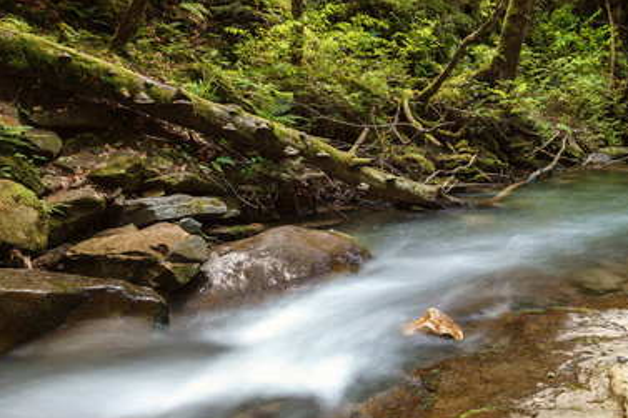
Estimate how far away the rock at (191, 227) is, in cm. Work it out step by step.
Endpoints: (177, 221), (201, 233)
True size ≈ 33.2 cm
Apparent size = √((201 − 177)² + (233 − 221)²) = 27 px
Focal length ≈ 380 px
Distance = focal length × true size ÷ apparent size = 380 × 33.2 ÷ 27 = 467.3 cm
